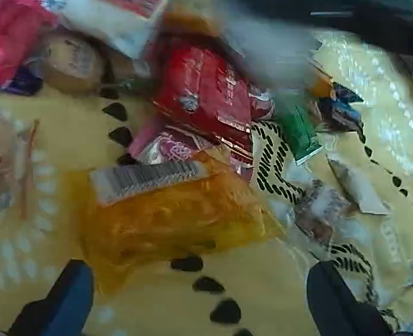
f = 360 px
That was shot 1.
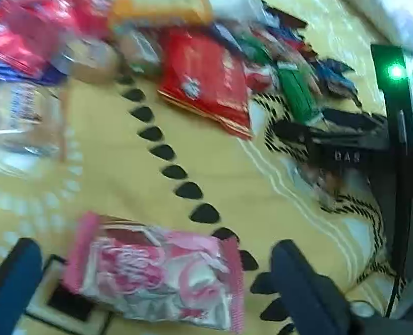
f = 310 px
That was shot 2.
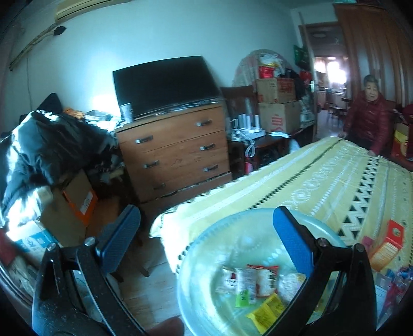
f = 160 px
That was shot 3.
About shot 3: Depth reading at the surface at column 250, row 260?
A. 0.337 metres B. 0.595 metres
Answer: A.
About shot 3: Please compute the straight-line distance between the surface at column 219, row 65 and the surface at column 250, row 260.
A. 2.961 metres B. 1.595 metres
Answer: B.
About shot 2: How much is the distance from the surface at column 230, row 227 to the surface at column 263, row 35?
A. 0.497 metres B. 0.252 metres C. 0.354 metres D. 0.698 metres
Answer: B.
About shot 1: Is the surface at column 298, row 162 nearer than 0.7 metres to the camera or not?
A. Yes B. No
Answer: A.
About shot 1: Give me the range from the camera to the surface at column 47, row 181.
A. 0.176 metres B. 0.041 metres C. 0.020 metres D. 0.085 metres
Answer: A.
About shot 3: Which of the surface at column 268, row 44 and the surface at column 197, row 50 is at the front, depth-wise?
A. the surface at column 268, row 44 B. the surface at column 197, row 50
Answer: B.
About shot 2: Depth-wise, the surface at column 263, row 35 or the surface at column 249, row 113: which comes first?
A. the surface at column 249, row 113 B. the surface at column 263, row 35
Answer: A.
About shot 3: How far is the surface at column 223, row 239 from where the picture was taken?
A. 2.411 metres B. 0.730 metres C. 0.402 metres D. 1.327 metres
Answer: C.
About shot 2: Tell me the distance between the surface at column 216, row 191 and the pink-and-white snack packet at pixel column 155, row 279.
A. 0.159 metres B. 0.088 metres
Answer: B.
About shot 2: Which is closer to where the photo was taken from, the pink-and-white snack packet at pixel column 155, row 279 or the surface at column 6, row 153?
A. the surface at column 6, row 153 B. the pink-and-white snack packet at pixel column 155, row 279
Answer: B.
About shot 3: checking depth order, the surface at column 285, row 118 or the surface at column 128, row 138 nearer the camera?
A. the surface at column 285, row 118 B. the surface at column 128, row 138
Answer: B.
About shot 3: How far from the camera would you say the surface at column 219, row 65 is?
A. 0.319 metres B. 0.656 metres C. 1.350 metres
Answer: C.
